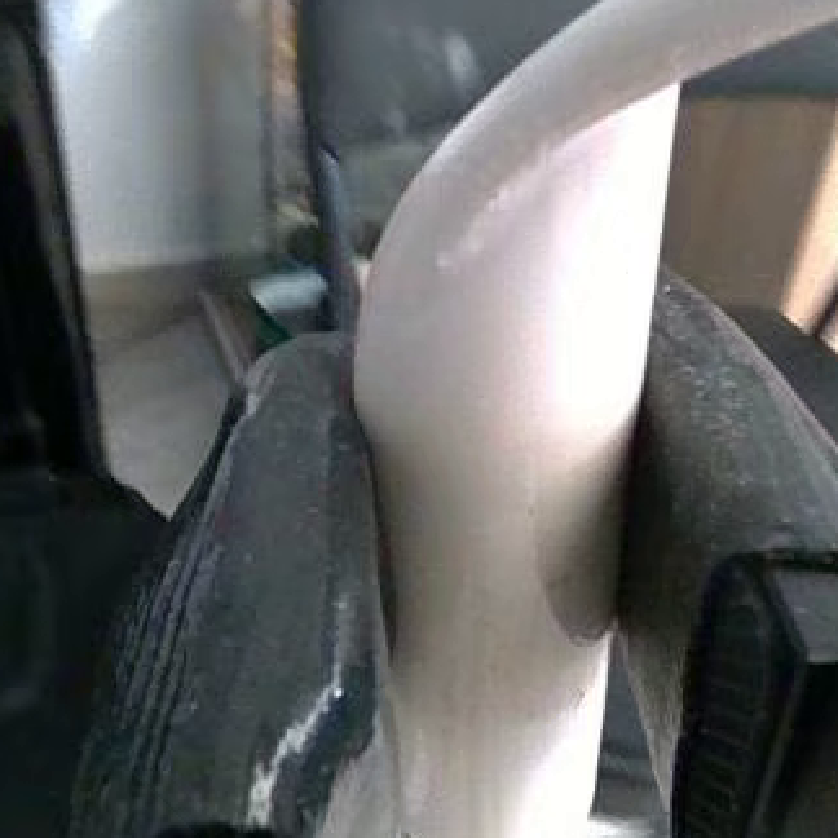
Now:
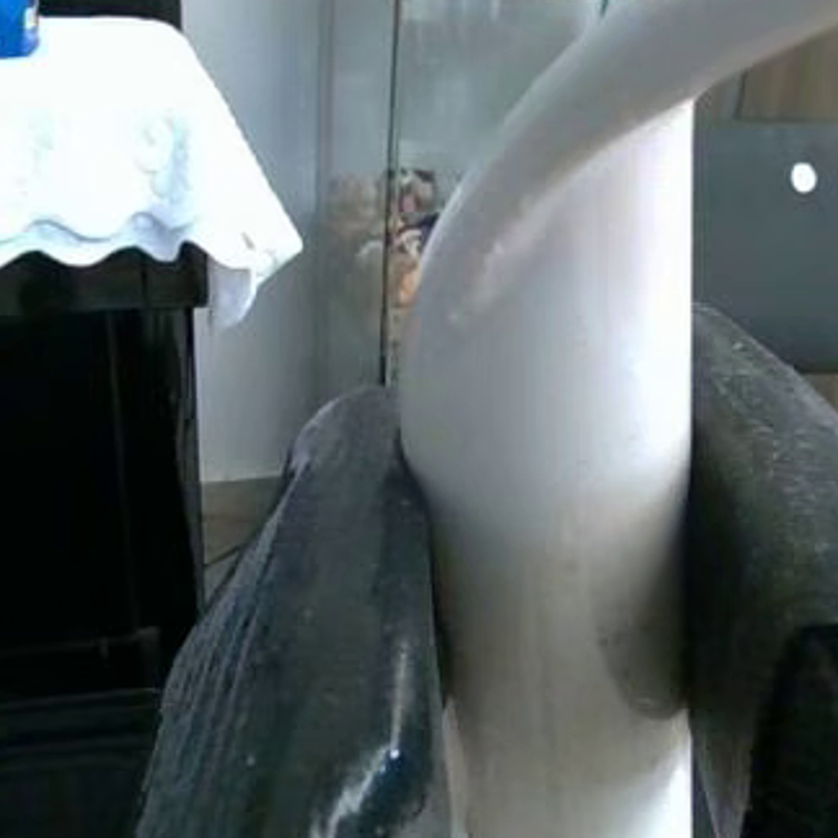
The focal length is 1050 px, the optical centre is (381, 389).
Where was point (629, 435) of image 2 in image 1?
moved
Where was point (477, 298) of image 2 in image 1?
moved
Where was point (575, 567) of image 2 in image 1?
moved
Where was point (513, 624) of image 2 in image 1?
moved
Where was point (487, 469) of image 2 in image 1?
moved
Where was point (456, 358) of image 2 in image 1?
moved
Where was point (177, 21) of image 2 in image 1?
out of view
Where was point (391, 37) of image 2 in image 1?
out of view
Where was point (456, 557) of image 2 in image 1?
on the gripper
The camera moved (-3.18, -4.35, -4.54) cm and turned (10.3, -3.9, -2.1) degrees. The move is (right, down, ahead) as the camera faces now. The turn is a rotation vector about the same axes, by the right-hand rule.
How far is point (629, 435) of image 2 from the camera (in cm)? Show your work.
Match in image 1: it moved, so can't triangulate
Depth ≈ 6.9 cm
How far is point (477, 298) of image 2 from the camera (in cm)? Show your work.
Match in image 1: it moved, so can't triangulate
Depth ≈ 6.6 cm
